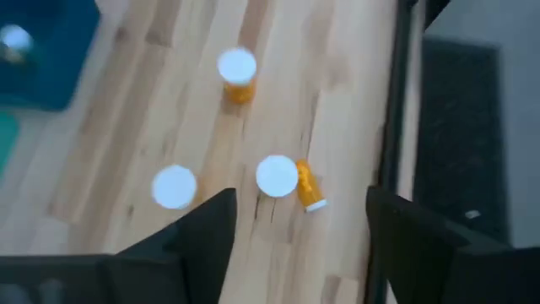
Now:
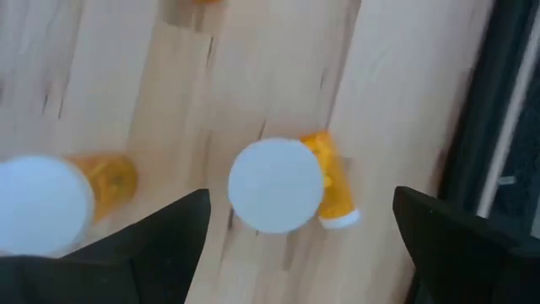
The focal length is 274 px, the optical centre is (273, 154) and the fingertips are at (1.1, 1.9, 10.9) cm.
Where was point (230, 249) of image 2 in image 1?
[256, 231]
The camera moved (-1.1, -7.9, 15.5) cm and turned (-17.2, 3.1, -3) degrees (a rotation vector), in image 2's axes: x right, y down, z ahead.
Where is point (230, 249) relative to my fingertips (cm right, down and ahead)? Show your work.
Match in image 1: (256, 231)
Lens distortion: small
Without the rotation = (256, 231) rotated by (17.2, -3.1, 3) degrees = (240, 146)
Shift in y = 146 − 249 = -103 px
Pixels from centre = 146 − 154 = -8 px
Depth = (focal length × move down − pixels from centre × move ahead) ÷ shift = (274 × (-7.9) − (-8) × 15.5) ÷ (-103) = (-2164.6 − (-124)) ÷ (-103) = -2040.6 ÷ (-103) = 19.8 cm
Right of the camera = (x − centre x) × depth ÷ focal length = (230 − 273) × 19.8 ÷ 274 = -3.1 cm
Down from the camera = (y − centre y) × depth ÷ focal length = (249 − 154) × 19.8 ÷ 274 = 6.9 cm
From the fingertips = (right, down, depth) − fingertips = (-3.1, 6.9, 19.8) − (1.1, 1.9, 10.9) = (-4.2, 5.0, 8.9) cm
Is that point where the fingertips would close? no
